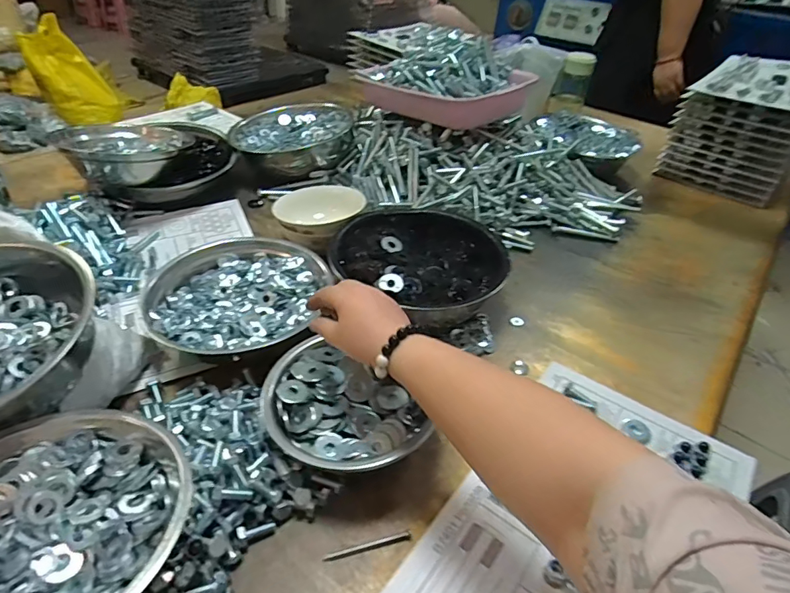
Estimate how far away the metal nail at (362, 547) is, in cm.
41.4
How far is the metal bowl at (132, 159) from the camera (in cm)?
80.5
